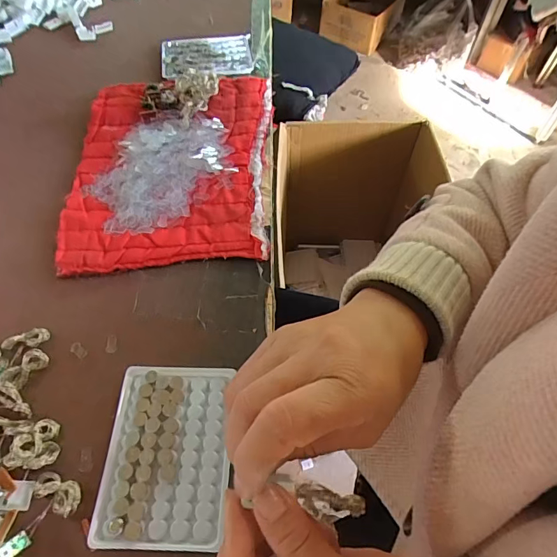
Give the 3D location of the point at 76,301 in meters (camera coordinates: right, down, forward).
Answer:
(-0.193, 0.022, 0.389)

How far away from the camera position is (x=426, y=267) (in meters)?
0.264

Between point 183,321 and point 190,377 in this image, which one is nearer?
point 190,377

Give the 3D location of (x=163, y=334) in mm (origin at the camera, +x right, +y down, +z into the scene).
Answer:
(-105, 51, 372)

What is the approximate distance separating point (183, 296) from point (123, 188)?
154 mm

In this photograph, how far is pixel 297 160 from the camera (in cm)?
94.7

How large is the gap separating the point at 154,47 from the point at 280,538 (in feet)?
2.183

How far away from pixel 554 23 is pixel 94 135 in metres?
1.554

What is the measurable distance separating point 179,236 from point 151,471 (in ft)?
0.729

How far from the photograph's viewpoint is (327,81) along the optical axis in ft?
3.403

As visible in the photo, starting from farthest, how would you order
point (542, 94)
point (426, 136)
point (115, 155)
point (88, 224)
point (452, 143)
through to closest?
1. point (542, 94)
2. point (452, 143)
3. point (426, 136)
4. point (115, 155)
5. point (88, 224)

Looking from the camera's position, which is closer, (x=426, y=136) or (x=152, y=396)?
(x=152, y=396)

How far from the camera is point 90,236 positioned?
0.422 meters

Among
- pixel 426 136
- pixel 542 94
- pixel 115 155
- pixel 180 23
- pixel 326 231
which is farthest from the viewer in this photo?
pixel 542 94

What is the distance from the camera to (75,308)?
38.6cm

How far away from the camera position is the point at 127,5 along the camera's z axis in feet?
2.314

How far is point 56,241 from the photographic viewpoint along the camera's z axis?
1.372ft

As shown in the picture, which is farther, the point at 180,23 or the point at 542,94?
the point at 542,94

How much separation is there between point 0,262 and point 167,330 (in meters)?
0.196

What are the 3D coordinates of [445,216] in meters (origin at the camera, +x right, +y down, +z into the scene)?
(0.127, -0.047, 0.310)

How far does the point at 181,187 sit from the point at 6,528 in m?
0.336

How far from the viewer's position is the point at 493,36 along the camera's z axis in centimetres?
176.2

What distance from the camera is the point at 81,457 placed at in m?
0.316
